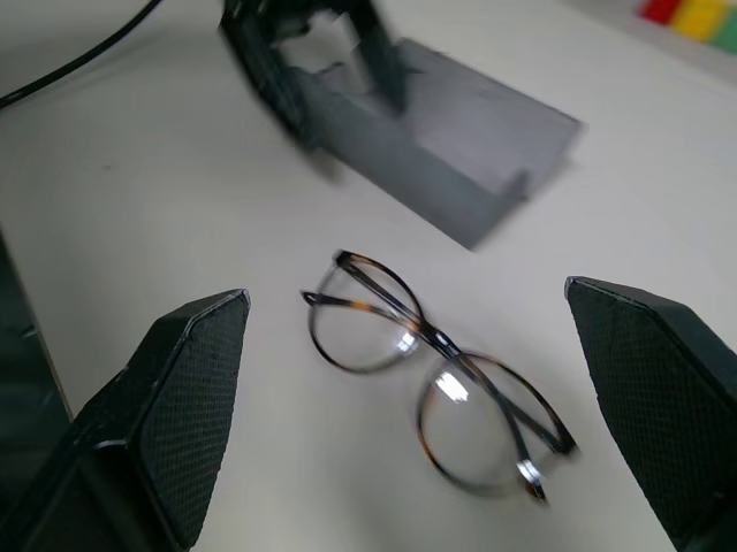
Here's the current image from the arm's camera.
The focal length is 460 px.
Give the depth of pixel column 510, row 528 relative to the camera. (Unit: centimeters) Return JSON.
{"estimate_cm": 15}
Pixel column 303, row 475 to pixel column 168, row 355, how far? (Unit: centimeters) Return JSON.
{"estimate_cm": 11}
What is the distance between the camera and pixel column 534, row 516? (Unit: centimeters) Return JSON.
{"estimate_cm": 15}
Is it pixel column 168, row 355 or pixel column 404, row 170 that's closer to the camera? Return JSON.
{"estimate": "pixel column 168, row 355"}
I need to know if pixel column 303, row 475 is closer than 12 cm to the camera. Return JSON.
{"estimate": false}
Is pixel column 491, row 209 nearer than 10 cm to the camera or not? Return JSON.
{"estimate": false}
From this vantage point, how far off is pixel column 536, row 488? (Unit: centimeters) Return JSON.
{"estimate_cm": 16}
